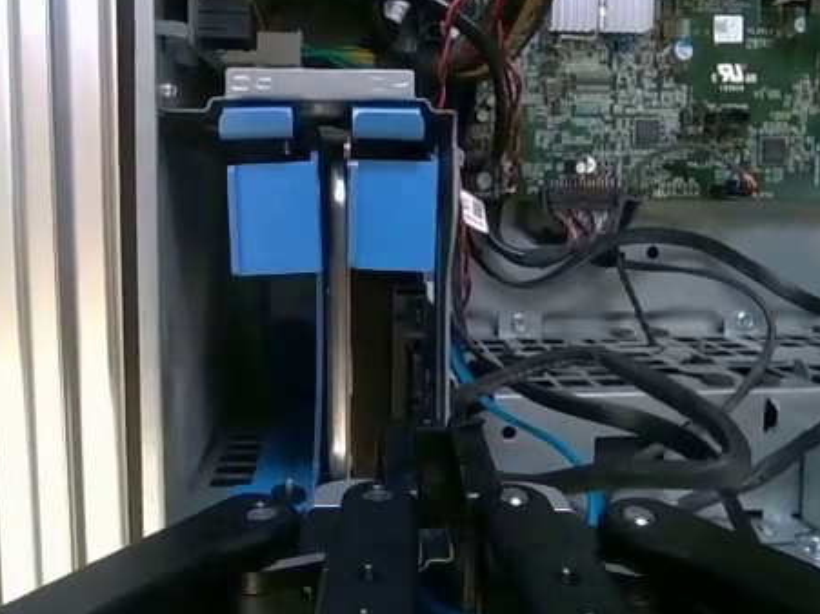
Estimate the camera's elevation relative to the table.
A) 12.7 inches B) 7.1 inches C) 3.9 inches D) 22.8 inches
A
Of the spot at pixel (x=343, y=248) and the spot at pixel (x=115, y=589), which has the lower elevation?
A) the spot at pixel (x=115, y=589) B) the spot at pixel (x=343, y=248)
B
